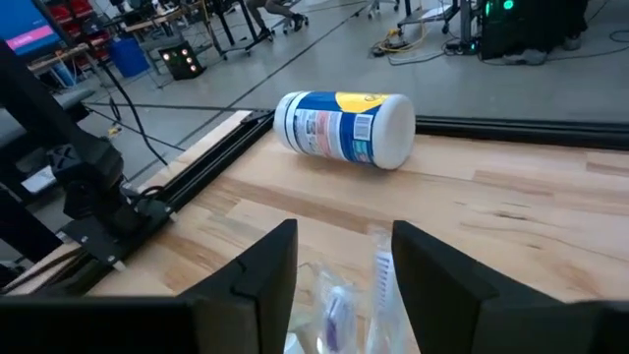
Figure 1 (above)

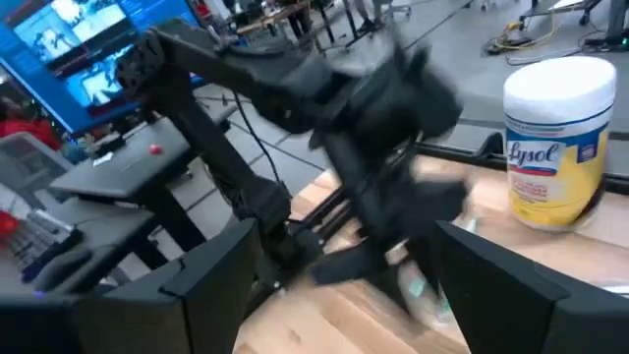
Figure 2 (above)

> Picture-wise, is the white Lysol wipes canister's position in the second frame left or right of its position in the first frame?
right
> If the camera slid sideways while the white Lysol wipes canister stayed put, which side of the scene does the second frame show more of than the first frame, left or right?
left
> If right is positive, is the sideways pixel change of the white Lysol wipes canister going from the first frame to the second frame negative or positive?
positive
